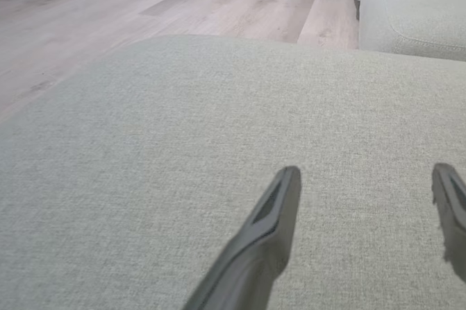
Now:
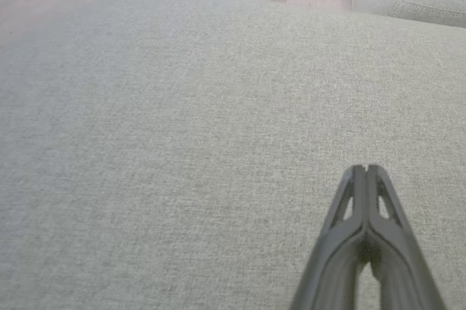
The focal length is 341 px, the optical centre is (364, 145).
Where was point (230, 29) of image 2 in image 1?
[251, 69]
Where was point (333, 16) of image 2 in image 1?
[341, 55]
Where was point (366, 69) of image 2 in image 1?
[370, 101]
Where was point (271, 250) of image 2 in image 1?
[291, 253]
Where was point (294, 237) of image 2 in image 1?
[310, 242]
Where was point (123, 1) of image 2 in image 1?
[156, 46]
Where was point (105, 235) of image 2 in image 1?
[153, 241]
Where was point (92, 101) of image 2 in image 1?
[136, 132]
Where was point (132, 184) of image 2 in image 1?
[174, 200]
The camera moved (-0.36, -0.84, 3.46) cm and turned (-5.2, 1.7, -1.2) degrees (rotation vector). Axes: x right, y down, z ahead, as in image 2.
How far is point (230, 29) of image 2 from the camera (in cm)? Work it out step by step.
In image 1: (251, 69)
Lens distortion: small
Corrected for the turn = (251, 69) rotated by (5.2, -1.7, 1.2) degrees = (239, 32)
Parallax in x = 239 - 230 = 9 px, too small to triangulate
Depth by eye ~ 33.0 cm
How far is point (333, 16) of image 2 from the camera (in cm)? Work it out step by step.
In image 1: (341, 55)
Lens distortion: small
Corrected for the turn = (341, 55) rotated by (5.2, -1.7, 1.2) degrees = (332, 20)
Parallax in y = 20 - 16 = 4 px, too small to triangulate
Depth by eye ~ 39.9 cm
